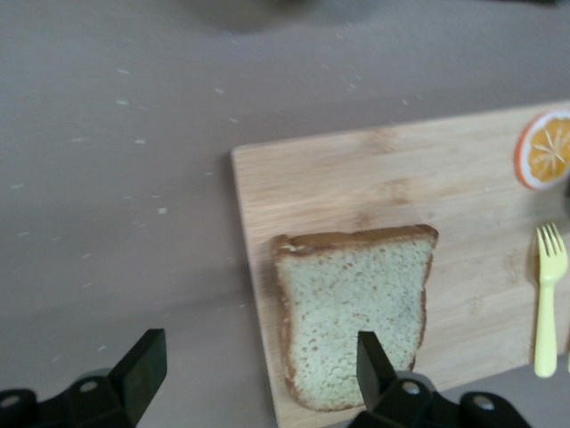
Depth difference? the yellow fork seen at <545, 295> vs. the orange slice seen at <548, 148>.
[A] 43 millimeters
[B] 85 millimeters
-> A
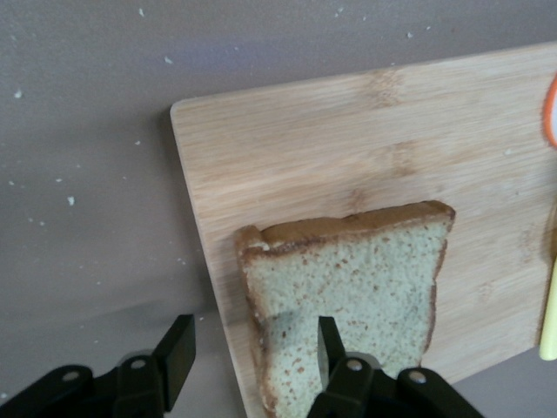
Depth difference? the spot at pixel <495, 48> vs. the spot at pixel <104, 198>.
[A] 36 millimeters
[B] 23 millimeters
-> A
